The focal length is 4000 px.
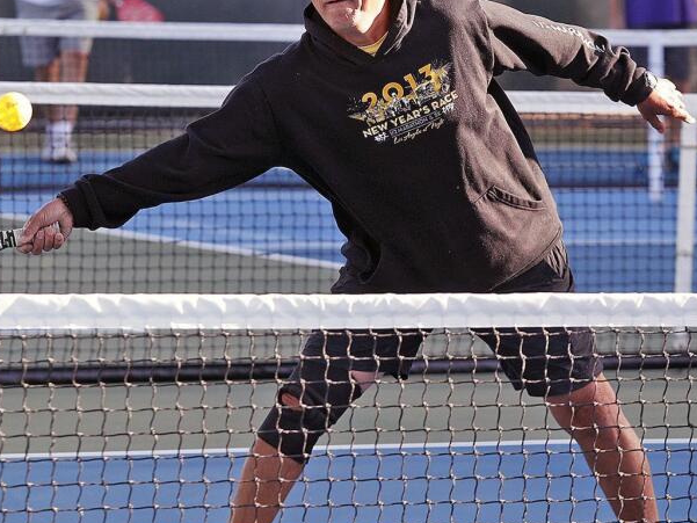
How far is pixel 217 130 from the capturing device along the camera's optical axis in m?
8.00

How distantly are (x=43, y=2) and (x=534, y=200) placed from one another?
1639cm

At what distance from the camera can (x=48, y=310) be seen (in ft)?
21.0

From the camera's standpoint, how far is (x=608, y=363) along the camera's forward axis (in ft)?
43.6

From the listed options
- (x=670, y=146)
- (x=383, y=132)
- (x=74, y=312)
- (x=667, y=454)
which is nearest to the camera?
(x=74, y=312)

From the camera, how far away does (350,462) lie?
38.5 ft

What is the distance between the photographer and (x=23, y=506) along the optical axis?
34.0 ft

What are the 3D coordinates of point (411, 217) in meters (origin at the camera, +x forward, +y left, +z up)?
(8.01, -0.13, 0.09)

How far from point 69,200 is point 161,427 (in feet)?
15.1

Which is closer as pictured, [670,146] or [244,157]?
[244,157]

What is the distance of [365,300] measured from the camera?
21.4 ft

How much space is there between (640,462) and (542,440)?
12.7 feet

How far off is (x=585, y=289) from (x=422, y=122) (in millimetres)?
9578

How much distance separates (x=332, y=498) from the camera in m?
10.7

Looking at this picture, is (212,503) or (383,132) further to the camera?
(212,503)

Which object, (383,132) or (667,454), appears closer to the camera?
(383,132)

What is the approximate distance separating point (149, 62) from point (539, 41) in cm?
2193

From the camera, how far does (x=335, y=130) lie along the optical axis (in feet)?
26.0

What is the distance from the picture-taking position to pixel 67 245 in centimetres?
1919

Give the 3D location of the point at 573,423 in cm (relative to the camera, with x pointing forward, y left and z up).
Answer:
(816, -46, -33)

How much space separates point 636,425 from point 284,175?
11815 mm

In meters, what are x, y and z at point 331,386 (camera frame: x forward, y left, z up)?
(8.17, 0.04, -0.26)

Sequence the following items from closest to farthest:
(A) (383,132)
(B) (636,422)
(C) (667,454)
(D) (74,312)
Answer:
(D) (74,312)
(A) (383,132)
(C) (667,454)
(B) (636,422)
